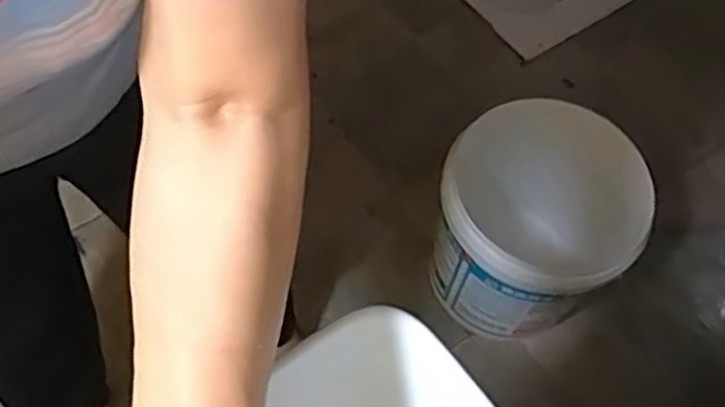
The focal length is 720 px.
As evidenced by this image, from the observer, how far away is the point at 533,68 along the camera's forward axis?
168.0 cm

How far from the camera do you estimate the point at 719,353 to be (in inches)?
53.13

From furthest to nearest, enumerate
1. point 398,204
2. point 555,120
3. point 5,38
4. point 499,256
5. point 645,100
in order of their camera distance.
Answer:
point 645,100 > point 398,204 > point 555,120 > point 499,256 > point 5,38

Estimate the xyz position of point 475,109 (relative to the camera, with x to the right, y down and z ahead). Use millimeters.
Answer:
(239, -199, 1523)

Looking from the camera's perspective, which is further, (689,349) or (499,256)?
(689,349)

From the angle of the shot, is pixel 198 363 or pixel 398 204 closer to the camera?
pixel 198 363

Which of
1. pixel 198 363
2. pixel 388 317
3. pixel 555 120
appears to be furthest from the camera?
pixel 555 120

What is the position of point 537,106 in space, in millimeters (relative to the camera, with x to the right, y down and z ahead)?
(305, -169, 1261)

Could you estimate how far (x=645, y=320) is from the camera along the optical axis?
139.1cm

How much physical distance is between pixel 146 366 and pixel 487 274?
85.2 cm

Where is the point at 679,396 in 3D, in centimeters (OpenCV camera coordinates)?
(57.3, 34.9, 130.6)

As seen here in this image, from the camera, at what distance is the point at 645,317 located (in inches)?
54.77

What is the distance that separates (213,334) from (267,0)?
147mm

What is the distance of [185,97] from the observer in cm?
31.7

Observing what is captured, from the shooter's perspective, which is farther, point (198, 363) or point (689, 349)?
point (689, 349)

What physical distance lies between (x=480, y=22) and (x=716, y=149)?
60.8 centimetres

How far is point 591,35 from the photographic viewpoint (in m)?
1.724

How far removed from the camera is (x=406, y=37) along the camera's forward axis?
1.623 m

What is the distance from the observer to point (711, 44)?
174.1 centimetres

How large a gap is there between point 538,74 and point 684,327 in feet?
2.112

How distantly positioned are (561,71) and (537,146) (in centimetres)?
45.3

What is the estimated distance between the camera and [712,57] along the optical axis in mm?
1720

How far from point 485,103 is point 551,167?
0.313m
